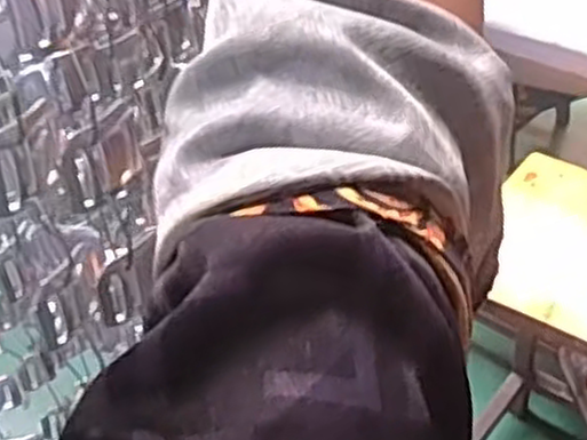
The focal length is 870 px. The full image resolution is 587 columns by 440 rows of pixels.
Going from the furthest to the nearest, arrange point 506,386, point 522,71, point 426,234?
point 506,386 → point 522,71 → point 426,234

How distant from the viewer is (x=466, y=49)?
0.25 m

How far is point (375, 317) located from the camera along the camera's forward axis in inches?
7.26

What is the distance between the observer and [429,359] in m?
0.19

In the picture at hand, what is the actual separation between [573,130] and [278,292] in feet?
8.11

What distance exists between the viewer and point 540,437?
1627mm

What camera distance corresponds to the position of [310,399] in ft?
0.57

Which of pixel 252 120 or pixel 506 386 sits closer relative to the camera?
pixel 252 120

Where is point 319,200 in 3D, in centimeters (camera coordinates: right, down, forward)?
(0.6, -0.4, 20.0)

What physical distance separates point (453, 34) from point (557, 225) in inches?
40.28

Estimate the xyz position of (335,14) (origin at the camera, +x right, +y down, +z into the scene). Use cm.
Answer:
(1.1, -5.3, 22.8)

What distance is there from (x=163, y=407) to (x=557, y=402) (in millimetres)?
1578

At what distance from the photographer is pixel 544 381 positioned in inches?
62.28

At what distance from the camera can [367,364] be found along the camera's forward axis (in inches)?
7.15

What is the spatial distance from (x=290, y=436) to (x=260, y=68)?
0.329 feet

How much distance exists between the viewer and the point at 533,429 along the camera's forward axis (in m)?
1.64

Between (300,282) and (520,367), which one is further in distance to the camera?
(520,367)

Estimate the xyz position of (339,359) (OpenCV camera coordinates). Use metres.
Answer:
(0.010, 0.029, 0.181)

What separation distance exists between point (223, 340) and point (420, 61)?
3.79 inches

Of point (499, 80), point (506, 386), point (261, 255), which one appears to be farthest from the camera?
point (506, 386)

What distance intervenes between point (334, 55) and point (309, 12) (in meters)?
0.02

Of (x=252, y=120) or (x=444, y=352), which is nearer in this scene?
(x=444, y=352)

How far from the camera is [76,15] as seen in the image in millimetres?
409
